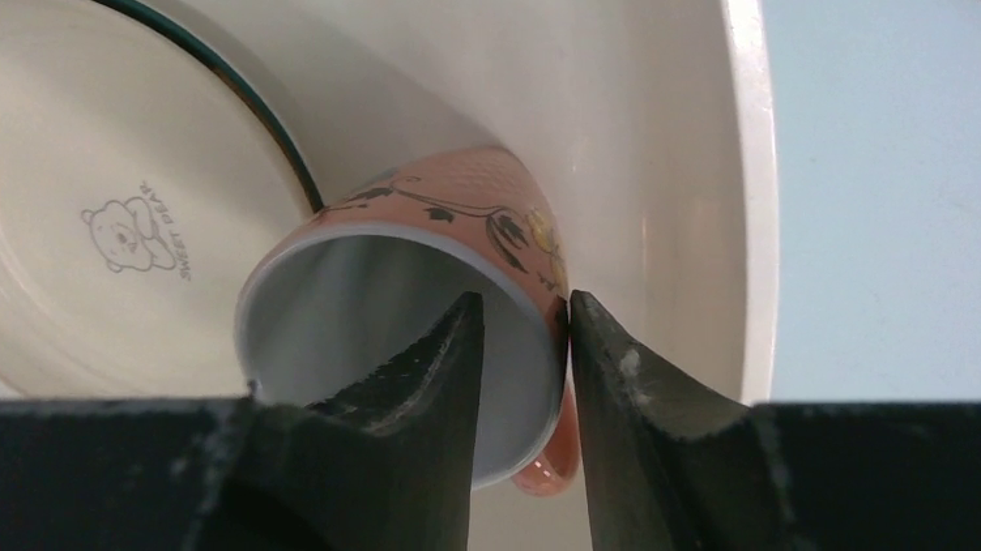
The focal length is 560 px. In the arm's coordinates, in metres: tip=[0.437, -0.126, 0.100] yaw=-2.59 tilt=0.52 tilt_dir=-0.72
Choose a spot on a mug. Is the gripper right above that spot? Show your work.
Mug: at (440, 231)
Spot straight below the gripper: (558, 215)
Error right in the picture: about -0.014 m
Error up in the picture: about 0.029 m (as if seen from straight overhead; perspective puts the point's pixel below the landing spot)
Picture right, in the arm's axes = (cos(yaw), sin(yaw)) = (cos(-2.59), sin(-2.59)) = (-0.852, -0.524)
Picture up, in the arm's axes = (-sin(yaw), cos(yaw)) = (0.524, -0.852)
Move = error right * picture right + error up * picture up = -0.014 * (-0.852, -0.524) + 0.029 * (0.524, -0.852) = (0.027, -0.017) m
New position = tip + move = (0.437, -0.126) + (0.027, -0.017) = (0.464, -0.143) m
Length of the move = sqrt(0.027^2 + (-0.017)^2) = 0.032 m
Lined up (within 0.02 m)? 0.032 >= 0.02, so no
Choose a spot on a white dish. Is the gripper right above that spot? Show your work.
White dish: at (137, 197)
Spot straight below the gripper: (558, 215)
Error right in the picture: about -0.185 m
Error up in the picture: about -0.003 m
Picture right, in the arm's axes = (cos(yaw), sin(yaw)) = (cos(-2.59), sin(-2.59)) = (-0.852, -0.524)
Picture up, in the arm's axes = (-sin(yaw), cos(yaw)) = (0.524, -0.852)
Move = error right * picture right + error up * picture up = -0.185 * (-0.852, -0.524) + (-0.003) * (0.524, -0.852) = (0.156, 0.099) m
New position = tip + move = (0.437, -0.126) + (0.156, 0.099) = (0.593, -0.027) m
Length of the move = sqrt(0.156^2 + 0.099^2) = 0.185 m
Lined up (within 0.02 m)? 0.185 >= 0.02, so no
